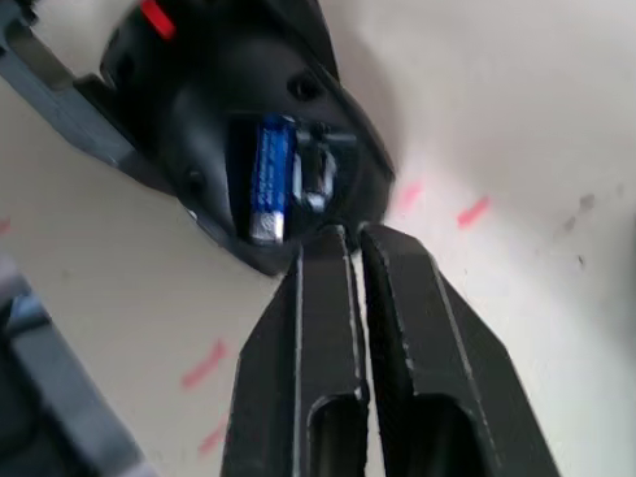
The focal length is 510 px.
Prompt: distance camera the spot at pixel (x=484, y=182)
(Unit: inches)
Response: 6.5 inches

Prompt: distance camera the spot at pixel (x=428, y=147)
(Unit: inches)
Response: 6.7 inches

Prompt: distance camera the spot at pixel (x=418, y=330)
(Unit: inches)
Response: 2.6 inches

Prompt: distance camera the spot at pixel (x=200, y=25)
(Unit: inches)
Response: 6.2 inches

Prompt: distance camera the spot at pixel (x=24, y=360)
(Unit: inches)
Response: 13.5 inches

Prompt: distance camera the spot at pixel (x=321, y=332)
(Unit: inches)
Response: 2.6 inches

